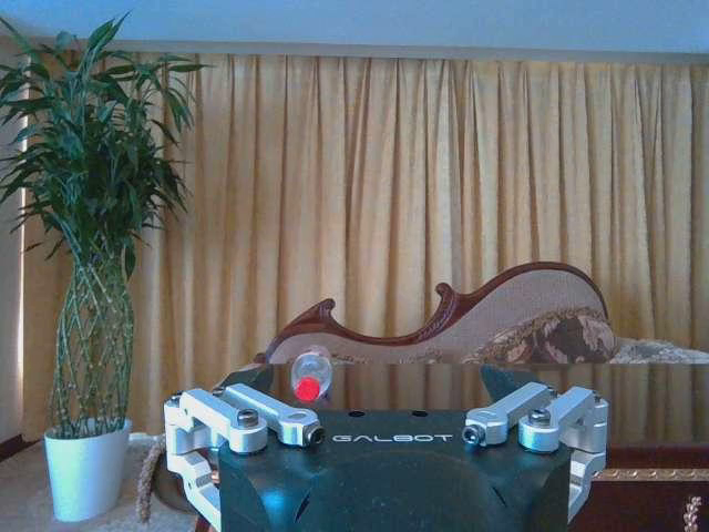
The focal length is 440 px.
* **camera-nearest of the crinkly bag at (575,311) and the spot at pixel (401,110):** not in frame
